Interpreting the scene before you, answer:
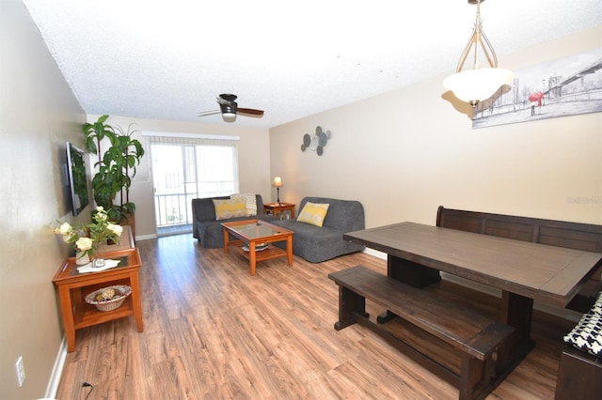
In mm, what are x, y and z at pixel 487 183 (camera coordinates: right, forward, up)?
(1917, 2762, 169)

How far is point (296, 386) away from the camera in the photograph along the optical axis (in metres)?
1.68

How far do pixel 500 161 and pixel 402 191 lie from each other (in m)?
1.16

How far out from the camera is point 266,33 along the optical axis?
2.09 metres

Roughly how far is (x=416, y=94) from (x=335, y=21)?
72.2 inches

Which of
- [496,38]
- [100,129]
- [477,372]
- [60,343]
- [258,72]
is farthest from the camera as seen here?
[100,129]

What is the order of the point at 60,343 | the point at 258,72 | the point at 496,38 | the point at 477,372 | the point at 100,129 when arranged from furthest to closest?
1. the point at 100,129
2. the point at 258,72
3. the point at 496,38
4. the point at 60,343
5. the point at 477,372

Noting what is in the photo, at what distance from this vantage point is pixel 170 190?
5863 mm

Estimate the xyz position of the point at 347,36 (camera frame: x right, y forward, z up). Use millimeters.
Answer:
(373, 2154, 1315)

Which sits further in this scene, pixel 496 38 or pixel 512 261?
pixel 496 38

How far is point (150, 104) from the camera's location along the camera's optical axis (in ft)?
13.5

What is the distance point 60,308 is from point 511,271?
308cm

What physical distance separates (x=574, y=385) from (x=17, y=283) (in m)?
2.69

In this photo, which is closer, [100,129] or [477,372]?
[477,372]

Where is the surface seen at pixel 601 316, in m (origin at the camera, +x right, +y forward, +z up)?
(1.63, 1.46, -0.63)

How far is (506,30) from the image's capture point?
2.15 m

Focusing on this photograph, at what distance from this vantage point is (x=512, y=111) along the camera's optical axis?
2.54 meters

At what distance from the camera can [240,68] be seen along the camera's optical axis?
275 cm

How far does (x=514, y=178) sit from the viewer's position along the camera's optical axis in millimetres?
2572

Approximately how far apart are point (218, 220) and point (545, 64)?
15.6 ft

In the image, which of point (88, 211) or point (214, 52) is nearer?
point (214, 52)

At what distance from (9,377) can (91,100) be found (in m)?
3.92

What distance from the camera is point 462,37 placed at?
2199 mm
